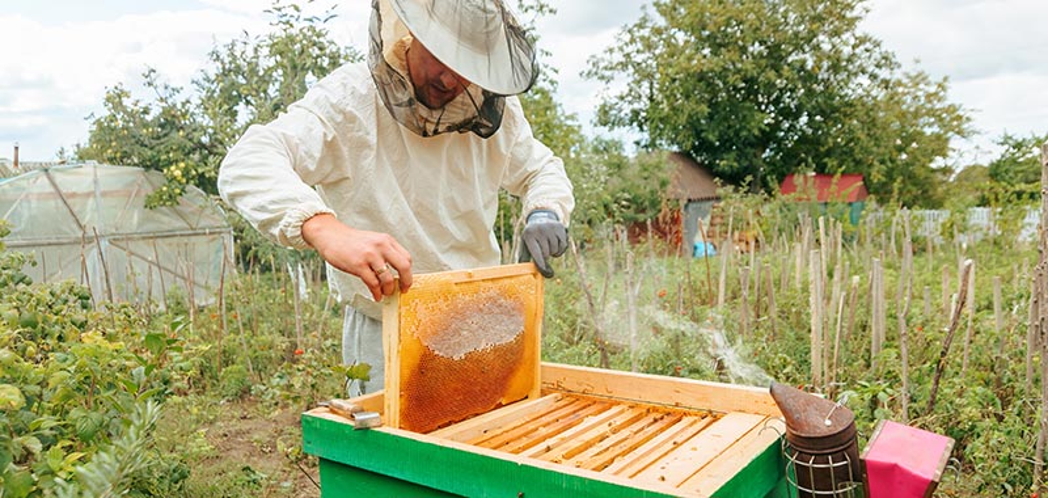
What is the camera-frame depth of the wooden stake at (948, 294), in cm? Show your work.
Opposite edges: (947, 264), (947, 317)
Physical size across the line of sight ≈ 33.0 cm
Size in the image = 317 - 264 = 53 px
Focal length ≈ 760 px
Depth = focal length · physical size / size in the image = 760 · 33.0 / 53 = 473.2 cm
